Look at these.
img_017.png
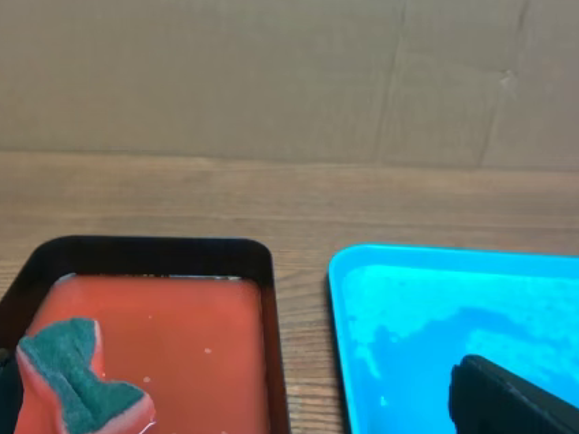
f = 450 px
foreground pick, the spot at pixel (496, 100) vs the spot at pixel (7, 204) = spot at pixel (7, 204)
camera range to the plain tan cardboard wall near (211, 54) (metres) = 0.55
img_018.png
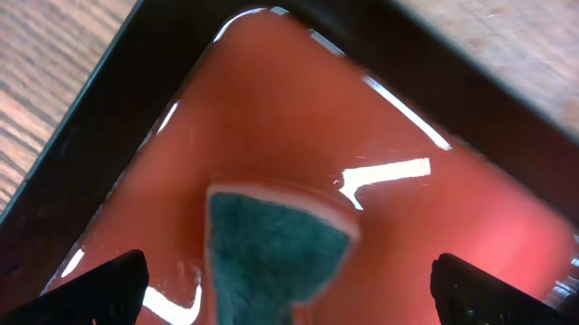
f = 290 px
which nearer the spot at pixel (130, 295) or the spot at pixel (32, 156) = spot at pixel (130, 295)
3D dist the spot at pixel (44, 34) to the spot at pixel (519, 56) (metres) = 0.19
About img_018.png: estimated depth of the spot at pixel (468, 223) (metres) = 0.12
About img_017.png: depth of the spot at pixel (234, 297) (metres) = 0.36
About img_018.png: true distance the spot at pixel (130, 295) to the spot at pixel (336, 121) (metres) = 0.09
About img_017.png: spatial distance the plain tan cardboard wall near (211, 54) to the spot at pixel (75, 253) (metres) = 0.32
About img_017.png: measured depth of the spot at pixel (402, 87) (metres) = 0.59
